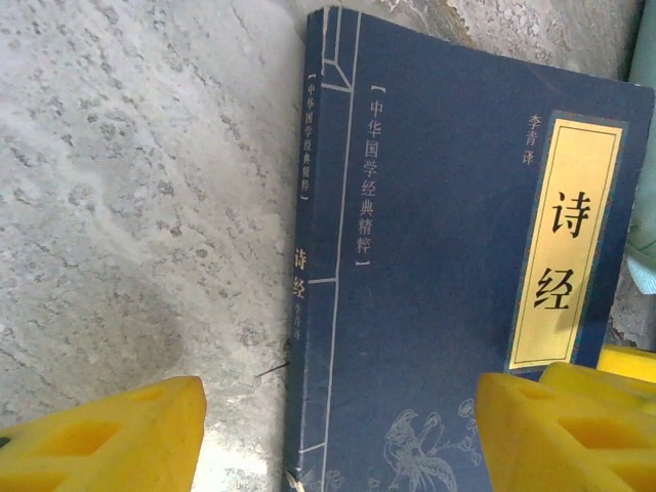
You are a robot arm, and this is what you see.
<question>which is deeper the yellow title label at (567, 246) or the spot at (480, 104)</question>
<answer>yellow title label at (567, 246)</answer>
